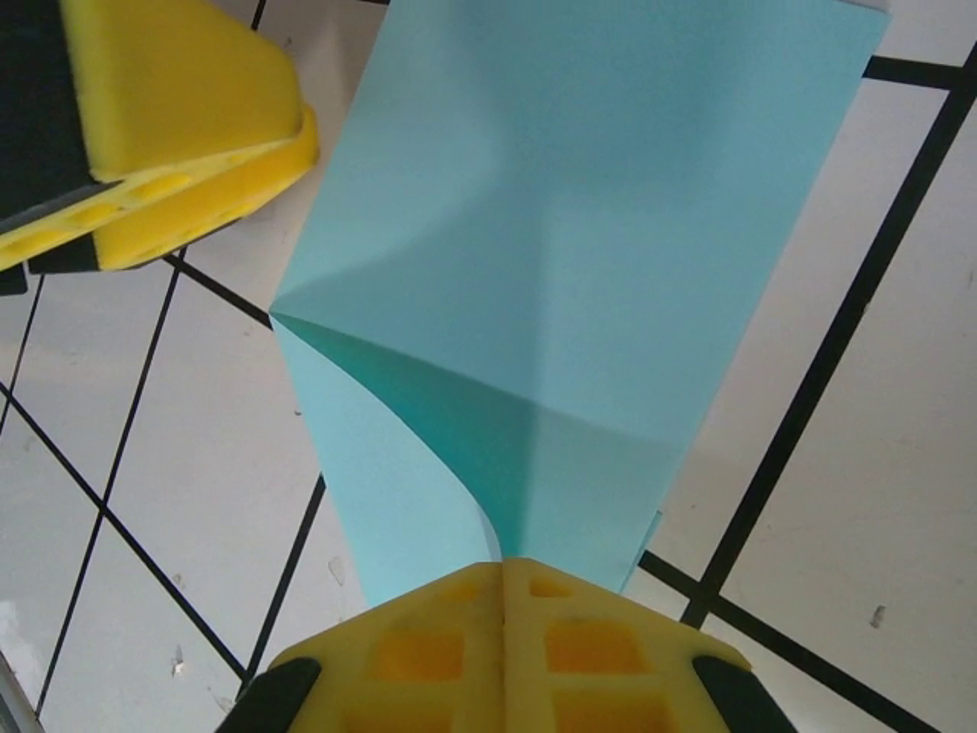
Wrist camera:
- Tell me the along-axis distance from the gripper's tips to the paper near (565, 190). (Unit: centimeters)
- The forward offset of the paper near (565, 190) from the gripper's fingertips along the tool axis is 6.4 centimeters.
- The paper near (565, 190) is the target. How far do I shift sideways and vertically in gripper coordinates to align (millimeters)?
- The alignment correction needed for the paper near (565, 190) in the end effector's frame is 14 millimeters to the right and 50 millimeters up.
